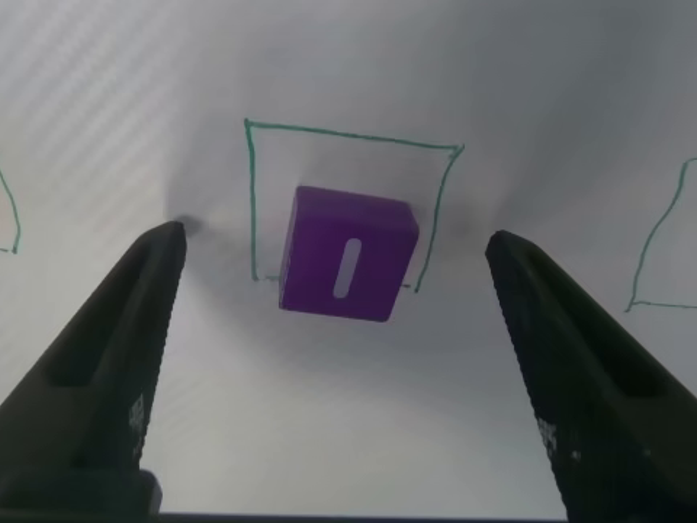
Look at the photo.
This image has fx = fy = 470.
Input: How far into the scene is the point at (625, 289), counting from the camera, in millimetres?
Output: 151
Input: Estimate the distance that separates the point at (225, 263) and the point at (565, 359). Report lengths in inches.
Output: 3.4
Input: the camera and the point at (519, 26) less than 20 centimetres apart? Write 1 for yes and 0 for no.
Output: 1
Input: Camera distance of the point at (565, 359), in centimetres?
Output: 9.6
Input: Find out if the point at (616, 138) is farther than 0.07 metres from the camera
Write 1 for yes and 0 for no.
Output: 1
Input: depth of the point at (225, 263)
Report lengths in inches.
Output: 5.1
